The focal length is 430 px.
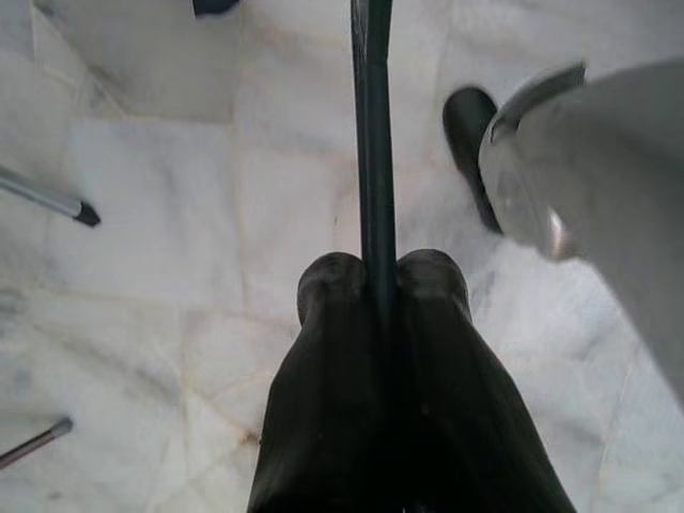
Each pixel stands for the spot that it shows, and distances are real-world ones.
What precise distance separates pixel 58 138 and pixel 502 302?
717 mm

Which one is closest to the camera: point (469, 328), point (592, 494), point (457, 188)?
point (469, 328)

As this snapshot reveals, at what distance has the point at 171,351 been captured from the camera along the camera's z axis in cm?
71.7

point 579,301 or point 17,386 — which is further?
point 17,386

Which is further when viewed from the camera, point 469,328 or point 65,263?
point 65,263

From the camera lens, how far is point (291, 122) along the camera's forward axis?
58.8cm

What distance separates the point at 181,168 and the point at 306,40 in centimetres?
25.6

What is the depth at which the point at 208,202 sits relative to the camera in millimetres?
639

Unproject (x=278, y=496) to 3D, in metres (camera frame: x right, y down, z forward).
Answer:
(-0.010, 0.037, 0.067)

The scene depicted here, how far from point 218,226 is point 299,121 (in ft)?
0.650

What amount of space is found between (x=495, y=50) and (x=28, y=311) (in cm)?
87.7

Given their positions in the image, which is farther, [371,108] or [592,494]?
[592,494]

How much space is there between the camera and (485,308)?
24.18 inches

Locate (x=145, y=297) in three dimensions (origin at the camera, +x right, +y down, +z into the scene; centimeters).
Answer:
(-32.8, 6.1, 70.2)

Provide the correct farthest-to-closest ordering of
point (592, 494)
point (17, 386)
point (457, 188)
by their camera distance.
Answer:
point (17, 386)
point (592, 494)
point (457, 188)

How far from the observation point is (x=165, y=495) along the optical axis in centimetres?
80.8

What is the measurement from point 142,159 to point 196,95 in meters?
0.130

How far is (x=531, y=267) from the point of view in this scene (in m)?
0.588

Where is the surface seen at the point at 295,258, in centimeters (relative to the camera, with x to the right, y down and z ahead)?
(-7.3, -0.3, 63.6)

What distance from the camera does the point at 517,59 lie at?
523mm

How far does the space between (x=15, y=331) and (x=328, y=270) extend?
0.942m

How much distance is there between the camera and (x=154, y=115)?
621 mm

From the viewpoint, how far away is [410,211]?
59.0cm
